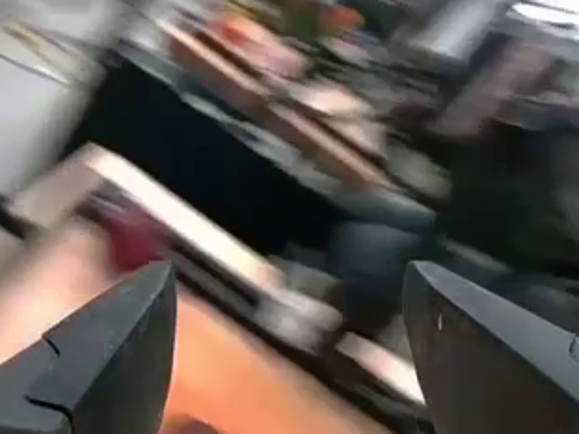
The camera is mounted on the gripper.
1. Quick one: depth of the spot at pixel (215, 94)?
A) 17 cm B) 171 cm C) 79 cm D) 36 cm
B) 171 cm
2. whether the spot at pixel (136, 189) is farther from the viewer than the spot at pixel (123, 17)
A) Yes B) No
B) No
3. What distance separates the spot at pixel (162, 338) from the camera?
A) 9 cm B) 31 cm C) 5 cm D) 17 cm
A) 9 cm
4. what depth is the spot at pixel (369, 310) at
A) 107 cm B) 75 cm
B) 75 cm
